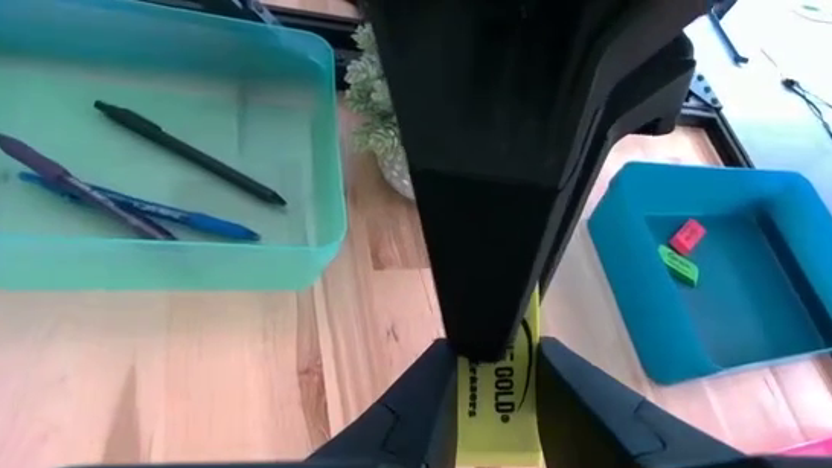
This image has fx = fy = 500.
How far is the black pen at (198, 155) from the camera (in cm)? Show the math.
Actual span ≈ 14.5 cm
Endpoints: (97, 102), (285, 202)
Span in pixels = √((285 − 97)² + (202 − 102)²) = 213 px
Depth = focal length × actual span / span in pixels = 500 × 14.5 / 213 = 34.0 cm
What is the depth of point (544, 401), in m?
0.093
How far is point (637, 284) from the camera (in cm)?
40.4
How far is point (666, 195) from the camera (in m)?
0.475
